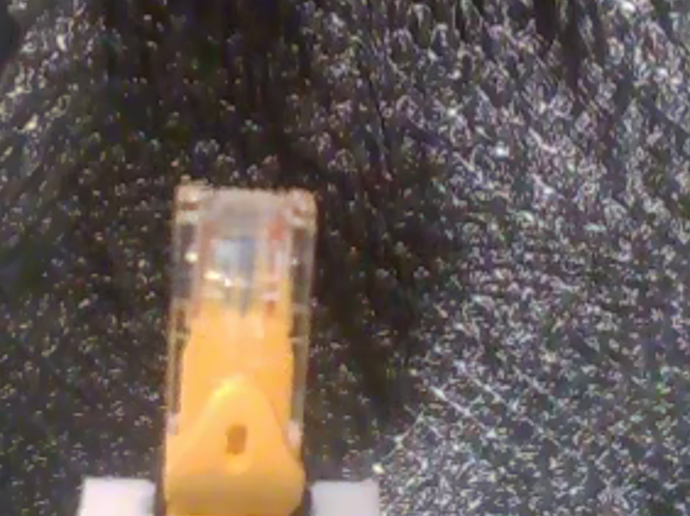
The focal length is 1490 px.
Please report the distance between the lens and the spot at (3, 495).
Approximately 0.407 metres.
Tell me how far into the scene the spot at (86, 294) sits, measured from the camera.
Roughly 0.407 metres.
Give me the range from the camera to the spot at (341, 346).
0.411 metres, roughly.
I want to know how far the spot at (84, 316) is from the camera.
0.407 metres or so.
